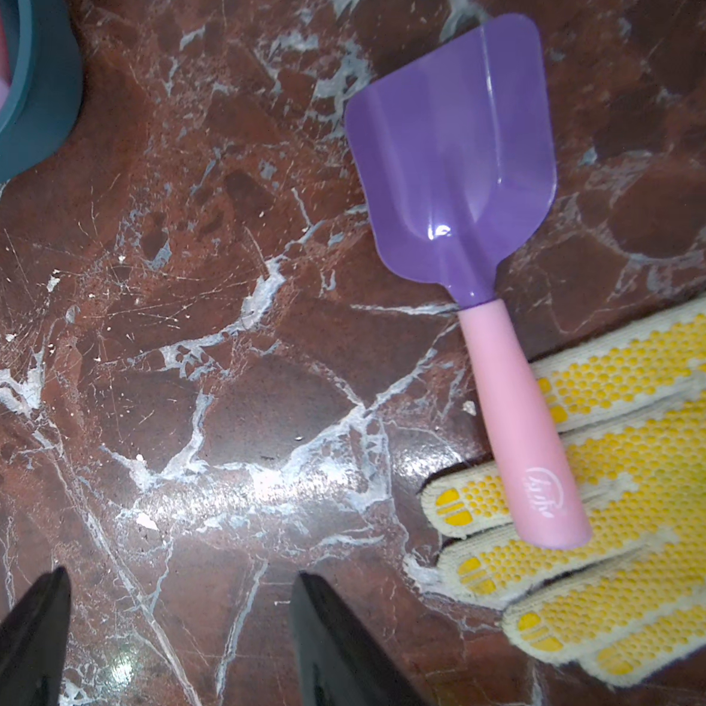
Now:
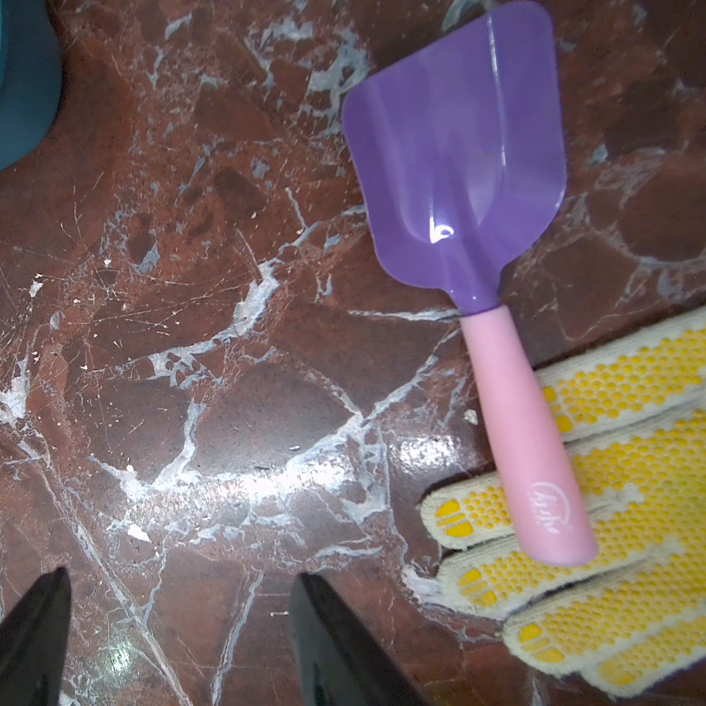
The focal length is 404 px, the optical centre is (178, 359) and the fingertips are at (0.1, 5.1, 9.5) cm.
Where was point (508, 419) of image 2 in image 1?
[504, 408]
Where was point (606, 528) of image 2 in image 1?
[601, 517]
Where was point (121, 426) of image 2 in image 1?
[131, 416]
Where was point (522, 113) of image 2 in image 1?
[514, 118]
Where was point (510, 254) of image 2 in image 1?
[505, 251]
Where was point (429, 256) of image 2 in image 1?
[427, 253]
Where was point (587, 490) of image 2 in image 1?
[583, 479]
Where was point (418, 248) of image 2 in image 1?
[417, 245]
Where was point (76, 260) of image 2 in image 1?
[92, 257]
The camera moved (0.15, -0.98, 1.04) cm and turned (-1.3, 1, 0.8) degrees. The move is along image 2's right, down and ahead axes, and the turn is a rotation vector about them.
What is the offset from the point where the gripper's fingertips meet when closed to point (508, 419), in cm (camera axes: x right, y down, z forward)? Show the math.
Same point in image 1: (504, 408)
Lens distortion: small
With the camera's turn undone = (504, 408) rotated by (1.3, -1, -0.8) degrees = (492, 394)
Parallax in y = 394 - 419 = -25 px
Pixels from centre = 394 - 359 = 35 px
Depth = (focal length * move down - pixels from centre * move ahead) / parallax = (404 * (-0.98) - 35 * 1.04) / (-25) = (-395.92 - 36.4) / (-25) = -432.32 / (-25) = 17.3 cm
Right of the camera ~ 14.2 cm
Down from the camera ~ 2.4 cm
Offset = (right, down, depth) - fingertips = (14.2, 2.4, 17.3) - (0.1, 5.1, 9.5) = (14.1, -2.7, 7.8) cm
Between the fingers? no
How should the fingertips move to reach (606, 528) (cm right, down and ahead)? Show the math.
Same point in image 1: (601, 517)
Lens distortion: small
With the camera's turn undone = (601, 517) rotated by (1.3, -1, -0.8) degrees = (585, 498)
Parallax in y = 498 - 528 = -30 px
Pixels from centre = 498 - 359 = 139 px
Depth = (focal length * move down - pixels from centre * move ahead) / parallax = (404 * (-0.98) - 139 * 1.04) / (-30) = (-395.92 - 144.56) / (-30) = -540.48 / (-30) = 18.0 cm
Right of the camera ~ 19.2 cm
Down from the camera ~ 7.1 cm
Offset = (right, down, depth) - fingertips = (19.2, 7.1, 18.0) - (0.1, 5.1, 9.5) = (19.1, 2.0, 8.5) cm
Between the fingers? no
